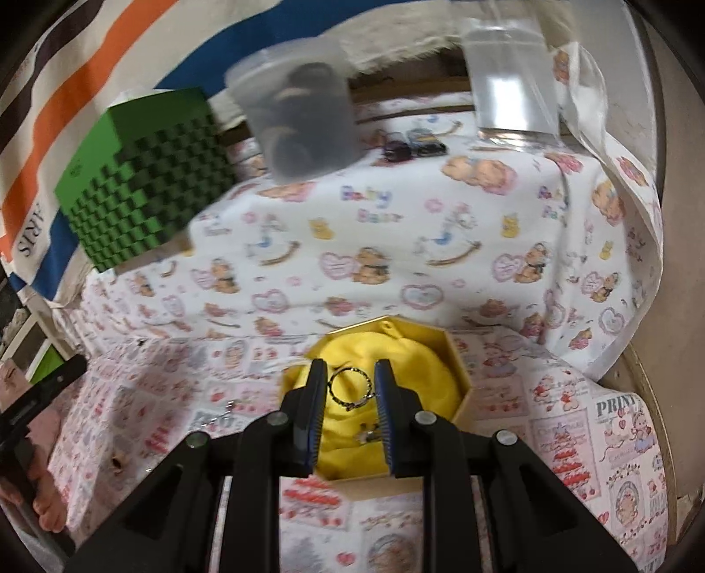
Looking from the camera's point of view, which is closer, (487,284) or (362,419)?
(362,419)

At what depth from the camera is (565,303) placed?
16.0cm

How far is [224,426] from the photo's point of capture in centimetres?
19.8

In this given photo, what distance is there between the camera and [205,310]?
0.259m

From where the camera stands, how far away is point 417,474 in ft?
0.205

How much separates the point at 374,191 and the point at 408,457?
0.145 m

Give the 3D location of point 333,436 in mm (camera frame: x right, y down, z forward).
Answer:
(-11, 89, 158)

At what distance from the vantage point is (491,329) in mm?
217

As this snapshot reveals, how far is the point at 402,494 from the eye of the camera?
12.8 centimetres

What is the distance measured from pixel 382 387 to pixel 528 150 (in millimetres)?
176

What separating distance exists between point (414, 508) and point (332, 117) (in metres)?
0.258

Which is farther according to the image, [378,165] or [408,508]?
[378,165]

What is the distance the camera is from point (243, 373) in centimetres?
24.2

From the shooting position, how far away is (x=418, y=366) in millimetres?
172

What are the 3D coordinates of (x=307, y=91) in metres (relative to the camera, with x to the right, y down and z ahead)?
(-0.029, -0.138, 0.141)

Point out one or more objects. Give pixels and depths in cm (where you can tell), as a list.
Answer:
- gold hexagonal box [458, 379]: 14.3 cm
- small beaded silver ring [349, 388]
- bear-print cloth [397, 247]: 18.0 cm
- clear bottle [511, 75]
- translucent container [300, 106]: 14.7 cm

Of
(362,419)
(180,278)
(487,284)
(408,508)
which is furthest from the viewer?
(180,278)

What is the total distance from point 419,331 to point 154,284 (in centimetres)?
28.0
